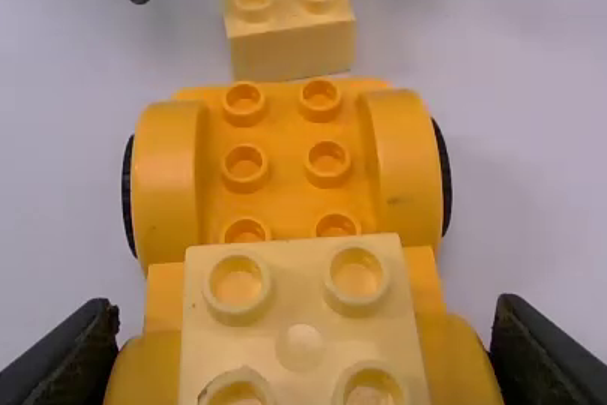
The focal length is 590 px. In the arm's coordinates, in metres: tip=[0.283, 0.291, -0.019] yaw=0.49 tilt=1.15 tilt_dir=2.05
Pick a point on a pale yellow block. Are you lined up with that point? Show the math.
Pale yellow block: pixel (299, 345)
Where the gripper would land if lowered straight down: (308, 333)
Error right in the picture ≈ -0.001 m
Error up in the picture ≈ -0.008 m
Picture right, in the arm's axes = (cos(yaw), sin(yaw)) = (cos(0.49), sin(0.49)) = (0.882, 0.471)
Picture up, in the arm's axes = (-sin(yaw), cos(yaw)) = (-0.471, 0.882)
Move = error right · picture right + error up · picture up = -0.001 · (0.882, 0.471) + (-0.008) · (-0.471, 0.882) = (0.003, -0.008) m
New position = tip + move = (0.283, 0.291) + (0.003, -0.008) = (0.286, 0.283) m
Length of the move = √(0.003² + (-0.008)²) = 0.009 m
Lined up (within 0.02 m)? 0.009 < 0.02, so yes
